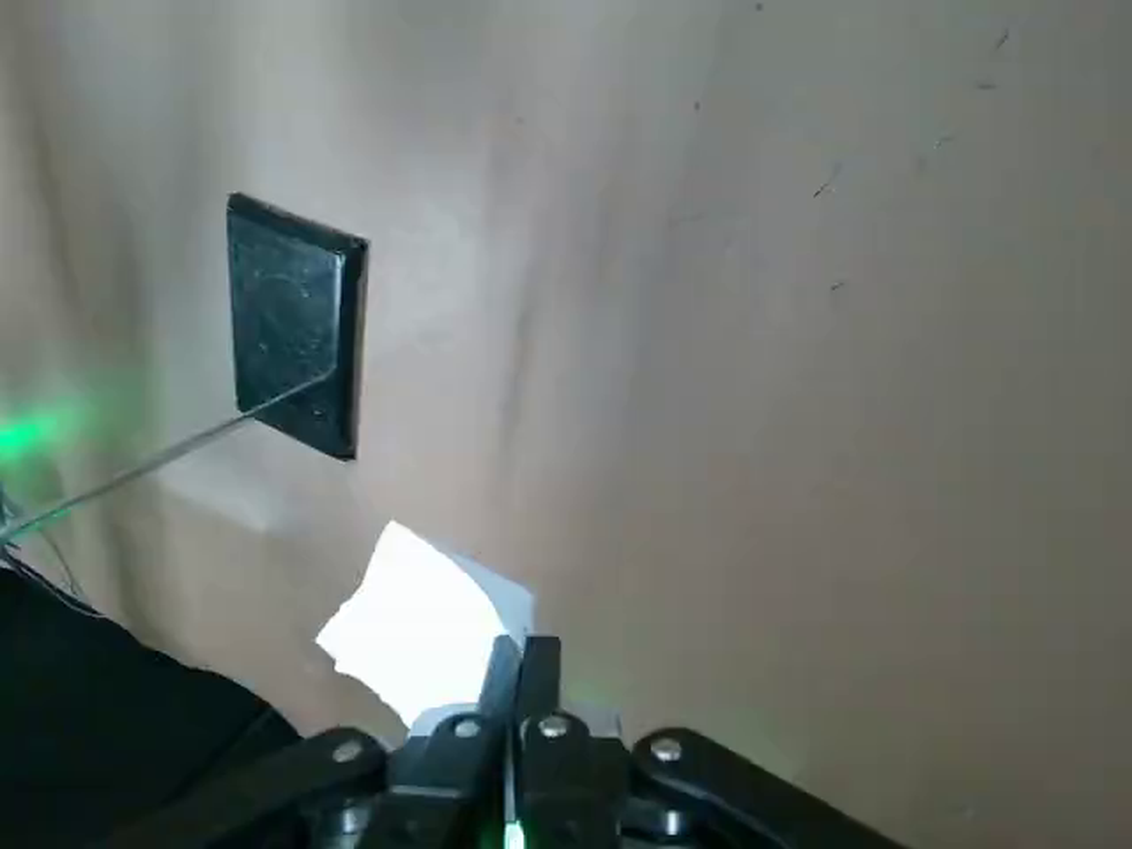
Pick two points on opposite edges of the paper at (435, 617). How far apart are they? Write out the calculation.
Physical size ≈ 4.1 cm
Endpoints: (383, 701), (471, 560)
Size in the image = sqrt((471 - 383)^2 + (701 - 560)^2) = 166 px
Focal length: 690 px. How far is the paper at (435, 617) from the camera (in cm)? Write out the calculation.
Depth = focal length * physical size / size in the image = 690 * 4.1 / 166 = 17.0 cm
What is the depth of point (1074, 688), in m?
0.441
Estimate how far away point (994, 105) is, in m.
0.336
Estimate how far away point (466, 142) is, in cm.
45.9
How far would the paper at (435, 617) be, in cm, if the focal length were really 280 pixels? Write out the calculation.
Depth = focal length * physical size / size in the image = 280 * 4.1 / 166 = 6.9 cm
